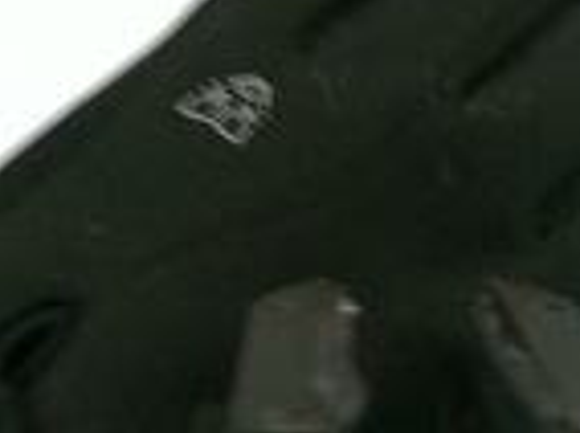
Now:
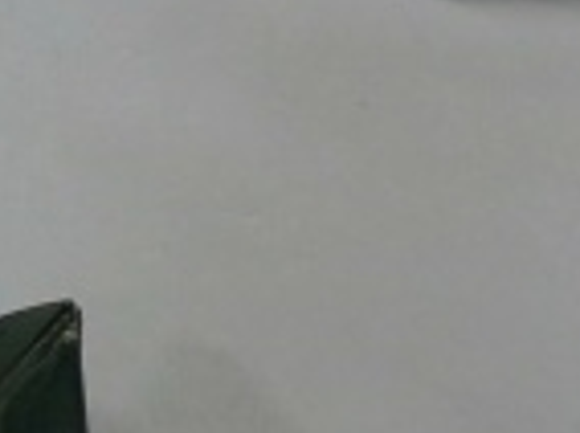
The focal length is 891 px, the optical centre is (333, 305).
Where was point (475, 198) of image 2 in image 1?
out of view
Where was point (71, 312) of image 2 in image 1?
on the gripper
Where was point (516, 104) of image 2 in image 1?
out of view
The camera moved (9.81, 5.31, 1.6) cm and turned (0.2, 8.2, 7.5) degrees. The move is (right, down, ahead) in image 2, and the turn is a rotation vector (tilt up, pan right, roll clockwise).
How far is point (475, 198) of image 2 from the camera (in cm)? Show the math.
In image 1: out of view, so can't triangulate
Depth by eye ≈ 12.6 cm
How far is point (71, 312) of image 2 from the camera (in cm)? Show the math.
In image 1: it moves with the camera, so can't triangulate
Depth by eye ≈ 8.9 cm
